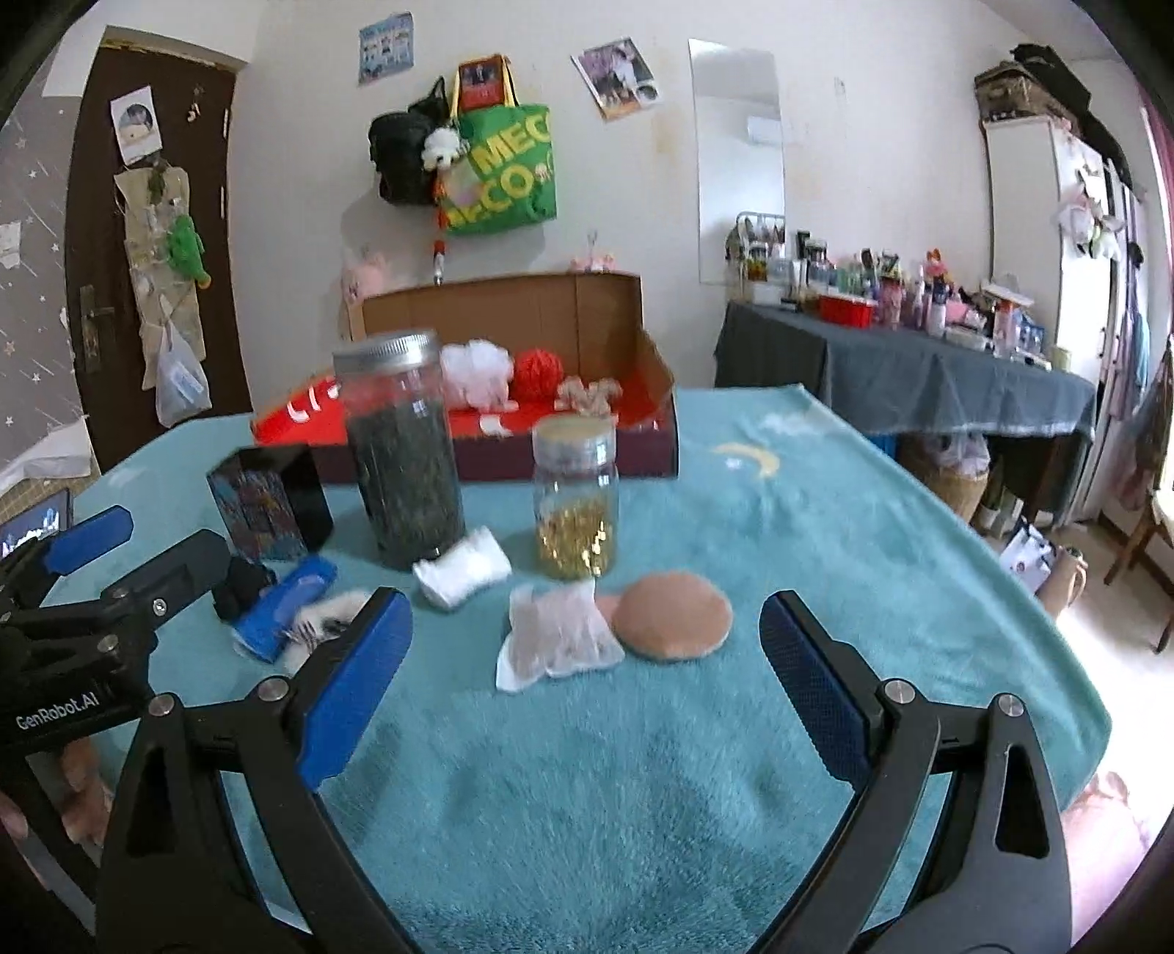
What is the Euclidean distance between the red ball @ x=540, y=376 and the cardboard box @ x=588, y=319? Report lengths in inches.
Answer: 4.1 inches.
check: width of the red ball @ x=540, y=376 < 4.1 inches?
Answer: Yes.
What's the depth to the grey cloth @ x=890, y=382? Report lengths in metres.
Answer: 0.755 metres.
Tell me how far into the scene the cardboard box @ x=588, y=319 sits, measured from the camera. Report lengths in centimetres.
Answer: 53.0 centimetres.
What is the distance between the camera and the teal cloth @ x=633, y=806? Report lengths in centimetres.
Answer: 11.9 centimetres.
